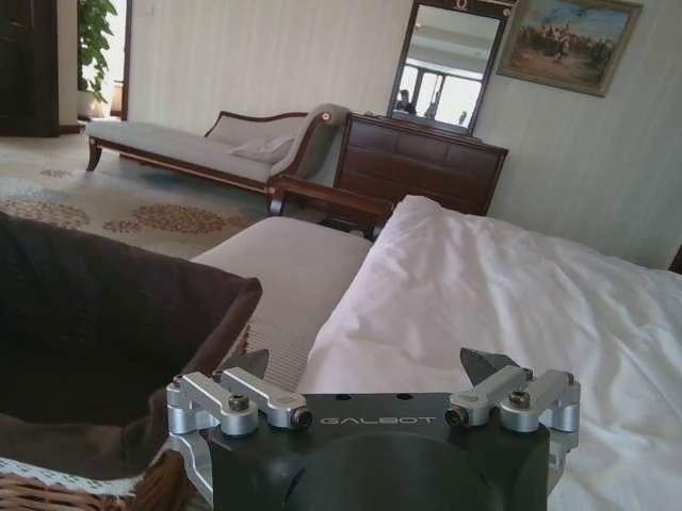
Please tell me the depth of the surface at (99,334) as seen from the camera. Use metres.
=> approximately 0.62 m
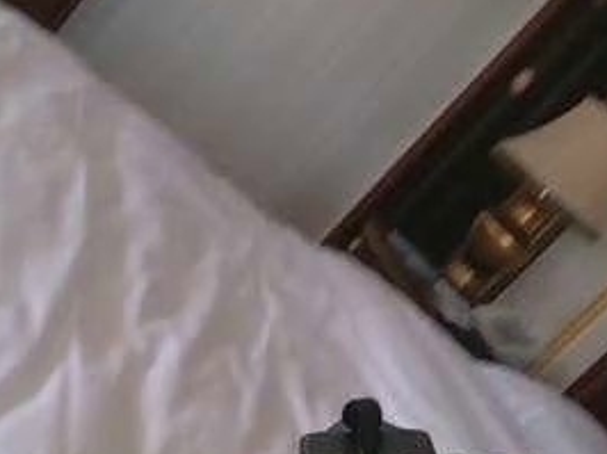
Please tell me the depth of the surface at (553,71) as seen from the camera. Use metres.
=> approximately 3.86 m
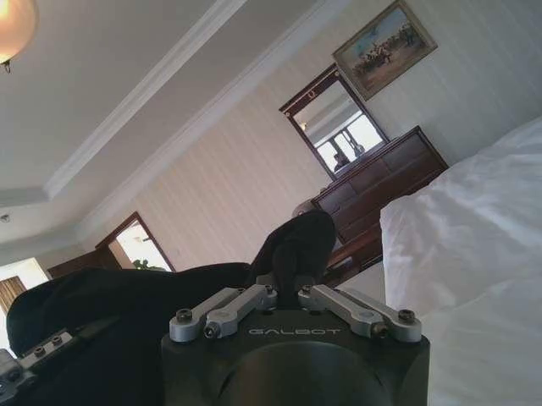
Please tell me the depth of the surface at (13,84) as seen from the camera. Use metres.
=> approximately 2.10 m
